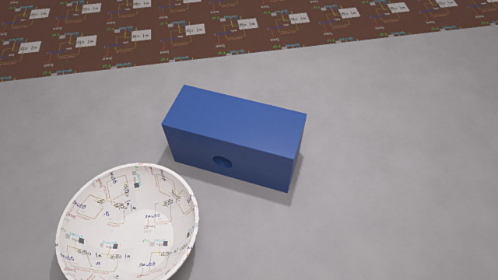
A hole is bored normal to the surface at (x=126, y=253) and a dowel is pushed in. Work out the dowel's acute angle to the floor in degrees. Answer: 90 degrees
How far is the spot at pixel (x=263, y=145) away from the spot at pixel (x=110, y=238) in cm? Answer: 23 centimeters
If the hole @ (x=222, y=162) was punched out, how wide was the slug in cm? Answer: 3 centimeters
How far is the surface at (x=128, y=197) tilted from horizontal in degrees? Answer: 50 degrees
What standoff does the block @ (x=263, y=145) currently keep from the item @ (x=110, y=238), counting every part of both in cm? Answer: 4 centimeters
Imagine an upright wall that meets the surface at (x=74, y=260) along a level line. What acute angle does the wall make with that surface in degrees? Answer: 26 degrees
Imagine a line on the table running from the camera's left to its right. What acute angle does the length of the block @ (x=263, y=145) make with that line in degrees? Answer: 18 degrees
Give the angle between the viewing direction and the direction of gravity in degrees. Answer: 34 degrees
